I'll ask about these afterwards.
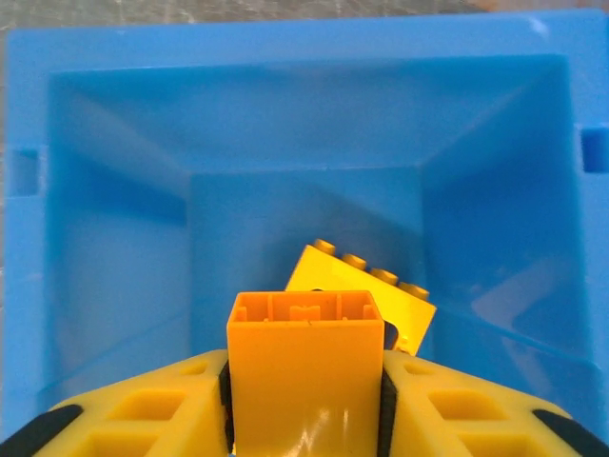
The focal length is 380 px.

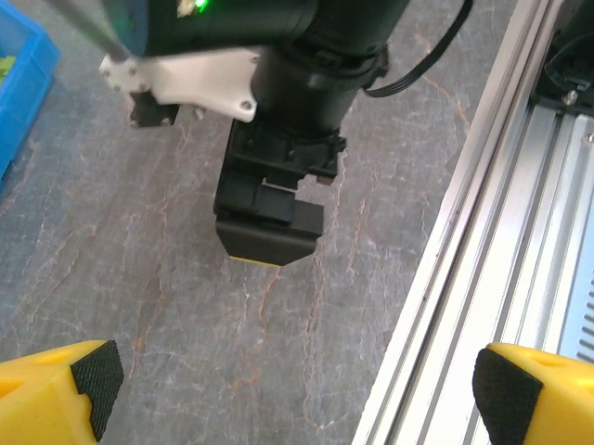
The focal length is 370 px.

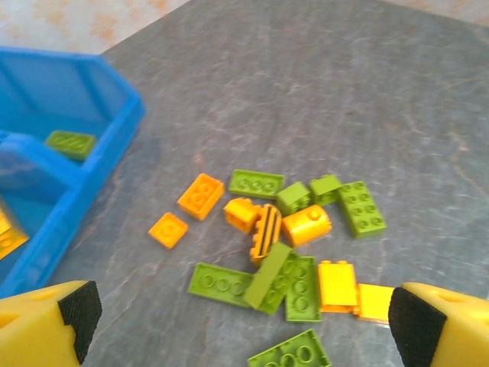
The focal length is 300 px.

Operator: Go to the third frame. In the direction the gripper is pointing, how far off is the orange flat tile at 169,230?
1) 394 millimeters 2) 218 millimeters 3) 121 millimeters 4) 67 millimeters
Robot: 2
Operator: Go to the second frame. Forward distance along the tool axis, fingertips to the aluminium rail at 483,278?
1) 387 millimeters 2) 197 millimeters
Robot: 2
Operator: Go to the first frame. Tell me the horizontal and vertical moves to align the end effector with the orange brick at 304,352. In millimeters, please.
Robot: right 0 millimeters, up 16 millimeters
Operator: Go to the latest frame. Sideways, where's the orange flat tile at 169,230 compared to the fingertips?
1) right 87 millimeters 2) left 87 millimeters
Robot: 2
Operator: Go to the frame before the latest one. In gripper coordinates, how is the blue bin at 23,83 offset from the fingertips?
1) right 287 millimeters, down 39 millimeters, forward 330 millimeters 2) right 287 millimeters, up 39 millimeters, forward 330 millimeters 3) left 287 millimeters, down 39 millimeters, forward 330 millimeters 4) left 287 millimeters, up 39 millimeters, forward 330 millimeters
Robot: 4
